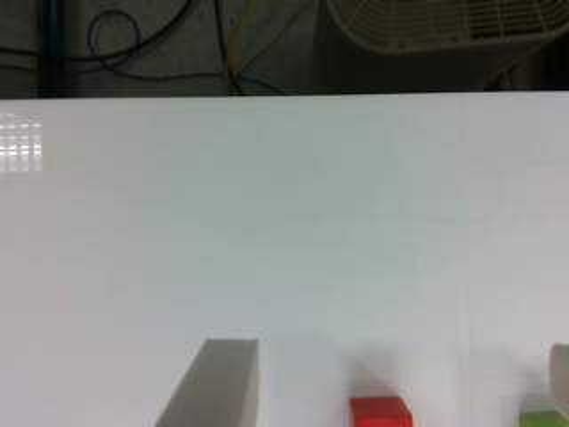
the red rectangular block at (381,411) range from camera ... 0.27 m
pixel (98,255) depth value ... 0.29 m
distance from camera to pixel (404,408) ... 0.27 m
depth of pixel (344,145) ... 0.29 m
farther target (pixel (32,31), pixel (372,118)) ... Pixel (32,31)
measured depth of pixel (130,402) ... 0.29 m
